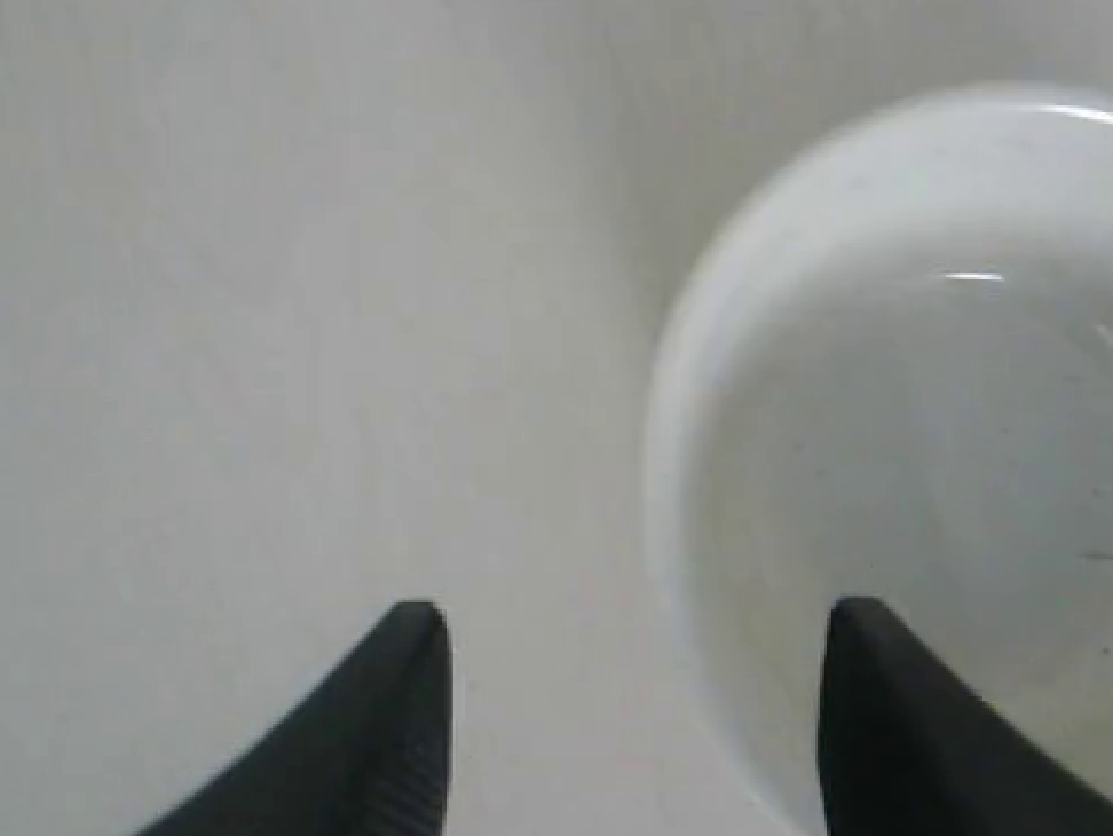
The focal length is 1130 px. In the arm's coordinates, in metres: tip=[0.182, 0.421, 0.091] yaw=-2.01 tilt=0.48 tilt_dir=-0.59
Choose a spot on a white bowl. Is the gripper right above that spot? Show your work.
White bowl: pixel (1020, 472)
Spot straight below the gripper: (601, 615)
Gap right in the image ≈ 0.078 m
Gap up in the image ≈ 0.027 m
Image right, in the arm's axes = (cos(yaw), sin(yaw)) = (cos(-2.01), sin(-2.01)) = (-0.425, -0.905)
Image up, in the arm's axes = (-sin(yaw), cos(yaw)) = (0.905, -0.425)
Move = gap right × image right + gap up × image up = 0.078 × (-0.425, -0.905) + 0.027 × (0.905, -0.425) = (-0.009, -0.082) m
Target = tip + move = (0.182, 0.421) + (-0.009, -0.082) = (0.173, 0.339) m
Distance to move = √((-0.009)² + (-0.082)²) = 0.082 m
Lined up (within 0.02 m)? 0.082 ≥ 0.02, so no
